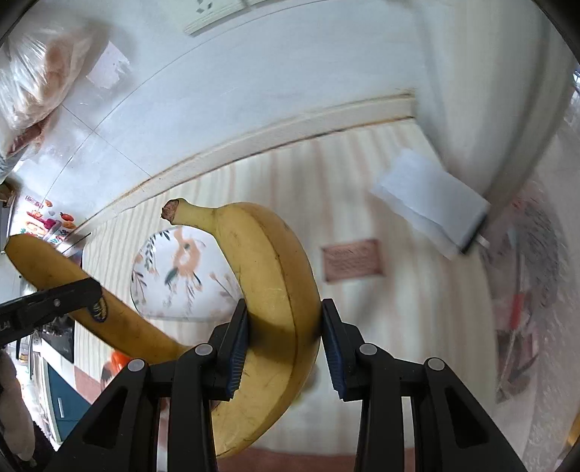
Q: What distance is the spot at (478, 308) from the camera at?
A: It's 20.3 cm away.
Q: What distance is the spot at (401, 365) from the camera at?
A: It's 7.3 cm away.
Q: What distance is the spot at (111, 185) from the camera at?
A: It's 44.4 cm away.
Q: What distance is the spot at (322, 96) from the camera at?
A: It's 32.5 cm away.
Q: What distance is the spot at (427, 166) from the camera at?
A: It's 27.2 cm away.
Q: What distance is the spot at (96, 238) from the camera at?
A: It's 55.4 cm away.
